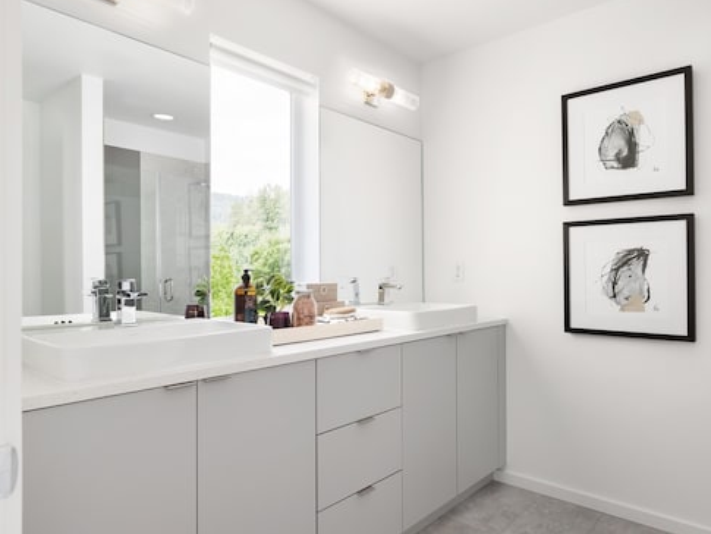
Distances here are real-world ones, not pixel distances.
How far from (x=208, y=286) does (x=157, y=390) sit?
31.7 inches

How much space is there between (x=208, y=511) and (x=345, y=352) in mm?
643

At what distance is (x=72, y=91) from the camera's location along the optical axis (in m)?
1.72

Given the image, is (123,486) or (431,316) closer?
(123,486)

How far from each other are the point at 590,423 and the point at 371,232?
1461 mm

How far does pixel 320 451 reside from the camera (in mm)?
1692

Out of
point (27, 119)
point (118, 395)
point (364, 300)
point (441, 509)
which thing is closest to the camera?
point (118, 395)

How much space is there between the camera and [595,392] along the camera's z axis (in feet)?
8.02

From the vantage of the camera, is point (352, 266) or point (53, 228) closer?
point (53, 228)

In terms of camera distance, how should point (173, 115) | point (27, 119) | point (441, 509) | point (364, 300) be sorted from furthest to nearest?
1. point (364, 300)
2. point (441, 509)
3. point (173, 115)
4. point (27, 119)

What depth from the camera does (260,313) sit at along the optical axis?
2.06m

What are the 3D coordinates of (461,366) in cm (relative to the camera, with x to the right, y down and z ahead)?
(50, 46, 239)

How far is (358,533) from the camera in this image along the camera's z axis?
1.83m

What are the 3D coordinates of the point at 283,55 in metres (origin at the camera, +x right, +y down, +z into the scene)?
(-0.32, -0.95, 2.35)

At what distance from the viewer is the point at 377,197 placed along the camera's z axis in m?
2.84

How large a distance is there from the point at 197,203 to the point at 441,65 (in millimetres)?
1761

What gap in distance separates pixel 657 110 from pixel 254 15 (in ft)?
5.94

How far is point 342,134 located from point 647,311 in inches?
66.4

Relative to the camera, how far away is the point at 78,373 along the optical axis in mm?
1198

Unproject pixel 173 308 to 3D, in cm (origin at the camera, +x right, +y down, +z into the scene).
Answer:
(-68, 16, 196)

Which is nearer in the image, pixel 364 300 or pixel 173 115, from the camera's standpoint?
pixel 173 115

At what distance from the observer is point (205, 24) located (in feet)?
6.73

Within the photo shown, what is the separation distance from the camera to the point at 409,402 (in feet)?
6.84
